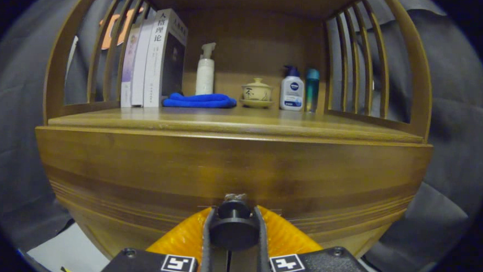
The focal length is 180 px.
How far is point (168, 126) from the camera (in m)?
0.140
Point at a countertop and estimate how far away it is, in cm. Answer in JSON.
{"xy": [221, 123], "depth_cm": 14.4}
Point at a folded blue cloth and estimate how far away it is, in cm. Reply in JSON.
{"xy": [199, 100], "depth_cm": 33.1}
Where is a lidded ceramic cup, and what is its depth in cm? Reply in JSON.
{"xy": [257, 92], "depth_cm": 39.1}
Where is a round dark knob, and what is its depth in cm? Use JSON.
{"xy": [232, 225], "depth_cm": 10.5}
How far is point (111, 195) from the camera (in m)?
0.146
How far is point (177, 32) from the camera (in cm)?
33.2
